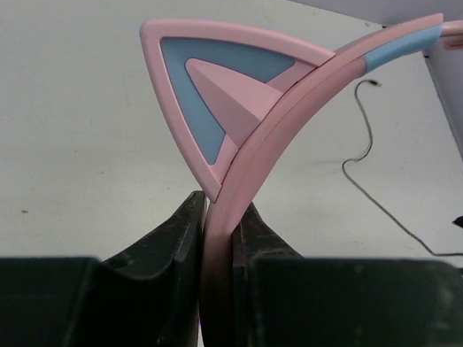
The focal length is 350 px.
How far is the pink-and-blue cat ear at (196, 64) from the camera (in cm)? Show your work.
Actual size ≈ 4.0 cm
Edges: (145, 23), (262, 118)
Apparent size = sqrt((262 - 145)^2 + (118 - 23)^2) = 151 px
Depth = focal length * actual size / apparent size = 350 * 4.0 / 151 = 9.3 cm
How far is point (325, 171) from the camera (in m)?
0.629
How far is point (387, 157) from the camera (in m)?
0.699
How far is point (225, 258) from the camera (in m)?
0.102
